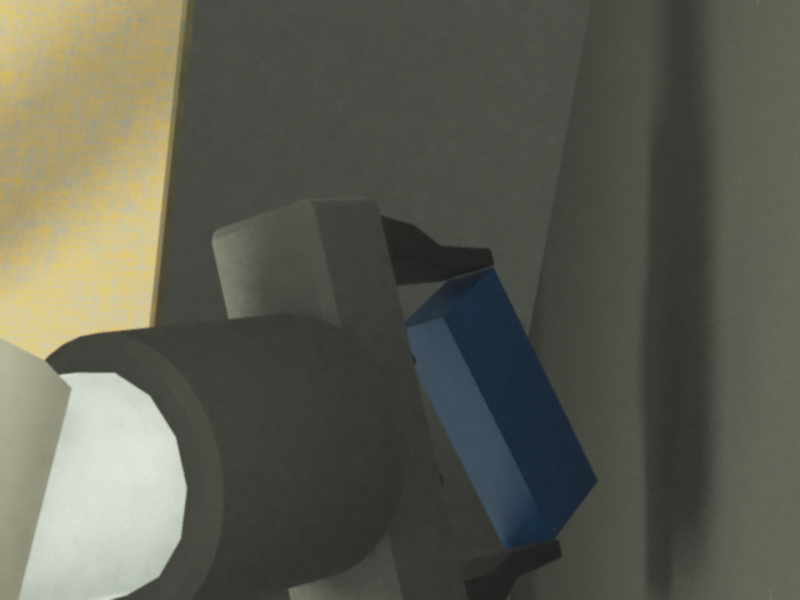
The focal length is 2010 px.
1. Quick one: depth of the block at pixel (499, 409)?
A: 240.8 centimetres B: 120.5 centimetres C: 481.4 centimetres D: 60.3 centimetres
D
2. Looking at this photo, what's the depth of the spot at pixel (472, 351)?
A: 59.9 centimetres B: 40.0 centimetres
A
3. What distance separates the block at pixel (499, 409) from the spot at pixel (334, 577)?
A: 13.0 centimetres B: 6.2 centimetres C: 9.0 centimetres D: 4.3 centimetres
C
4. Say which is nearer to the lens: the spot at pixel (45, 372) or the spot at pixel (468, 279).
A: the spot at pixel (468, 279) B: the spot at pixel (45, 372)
B
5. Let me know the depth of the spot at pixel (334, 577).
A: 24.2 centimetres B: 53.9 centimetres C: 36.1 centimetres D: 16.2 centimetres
B
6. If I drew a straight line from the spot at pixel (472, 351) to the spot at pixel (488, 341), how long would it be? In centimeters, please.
1.0 centimetres
